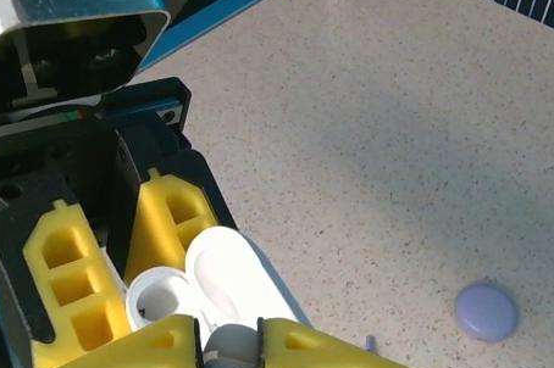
I want to know the distance between the gripper fingertips and the flat purple disc @ <488, 311>.
[A] 68.9 cm
[B] 39.5 cm

B

